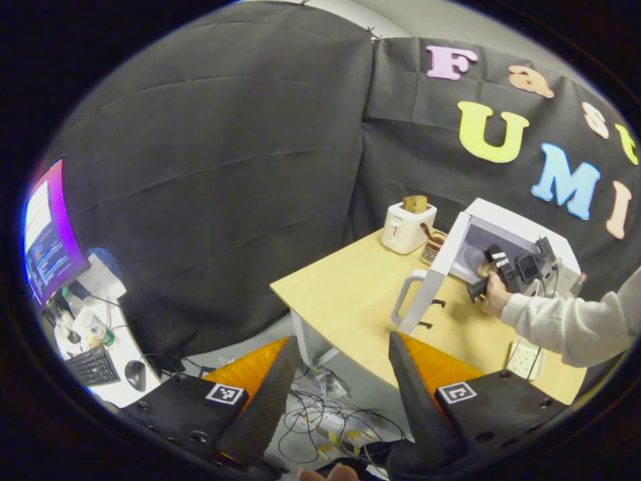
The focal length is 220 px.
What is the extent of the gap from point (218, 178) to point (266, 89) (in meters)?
0.46

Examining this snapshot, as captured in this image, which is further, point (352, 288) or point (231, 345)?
point (231, 345)

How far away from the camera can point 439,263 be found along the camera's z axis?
32.9 centimetres

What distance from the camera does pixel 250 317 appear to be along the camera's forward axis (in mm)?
1064

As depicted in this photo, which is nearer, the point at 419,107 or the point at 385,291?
the point at 385,291

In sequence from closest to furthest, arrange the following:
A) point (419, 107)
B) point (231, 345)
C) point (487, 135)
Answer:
point (487, 135), point (419, 107), point (231, 345)

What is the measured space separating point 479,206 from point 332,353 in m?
1.13

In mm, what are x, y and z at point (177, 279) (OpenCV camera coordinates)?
(-601, 178, 733)

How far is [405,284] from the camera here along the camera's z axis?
385 millimetres

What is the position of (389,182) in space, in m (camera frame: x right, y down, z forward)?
(0.379, -0.374, 1.105)

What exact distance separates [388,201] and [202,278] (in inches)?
41.70

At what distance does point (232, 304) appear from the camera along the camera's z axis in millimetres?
963

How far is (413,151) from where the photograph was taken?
94.6 cm

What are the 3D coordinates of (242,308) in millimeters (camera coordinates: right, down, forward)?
(-413, 395, 1012)

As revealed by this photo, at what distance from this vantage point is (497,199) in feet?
2.42

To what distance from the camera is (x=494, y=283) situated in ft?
1.10

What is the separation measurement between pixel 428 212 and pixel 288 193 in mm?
613

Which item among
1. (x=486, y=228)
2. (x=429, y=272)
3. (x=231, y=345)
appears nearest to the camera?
(x=429, y=272)

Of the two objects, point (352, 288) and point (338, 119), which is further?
point (338, 119)

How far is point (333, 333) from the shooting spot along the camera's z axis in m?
0.47

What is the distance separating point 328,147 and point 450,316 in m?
0.97

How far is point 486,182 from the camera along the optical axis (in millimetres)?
752

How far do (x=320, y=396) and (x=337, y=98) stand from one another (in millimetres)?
1735
